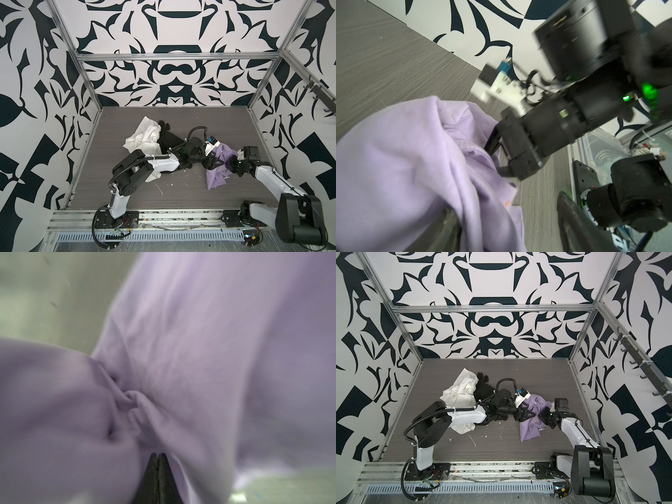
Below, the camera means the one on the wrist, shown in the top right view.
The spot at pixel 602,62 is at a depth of 10.7 cm.
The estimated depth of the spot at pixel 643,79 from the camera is 10.0 cm.
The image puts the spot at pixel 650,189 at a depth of 18.8 cm.
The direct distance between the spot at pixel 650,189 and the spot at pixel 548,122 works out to 18.6 cm.
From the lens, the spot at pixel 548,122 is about 13.7 cm away.
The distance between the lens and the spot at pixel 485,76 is 18.4 cm.
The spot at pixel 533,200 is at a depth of 26.1 cm.
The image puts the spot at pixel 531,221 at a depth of 23.8 cm.
